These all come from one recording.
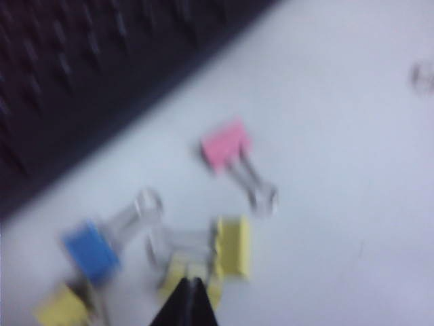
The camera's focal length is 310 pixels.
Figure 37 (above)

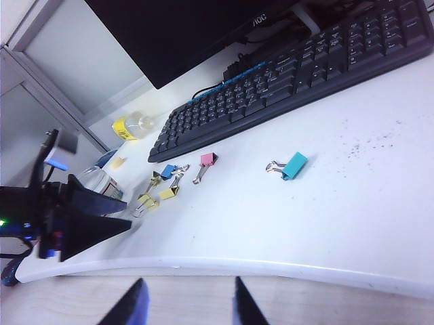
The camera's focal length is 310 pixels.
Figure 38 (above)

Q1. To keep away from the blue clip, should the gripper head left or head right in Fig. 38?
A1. left

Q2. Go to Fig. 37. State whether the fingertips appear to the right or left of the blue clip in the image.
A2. right

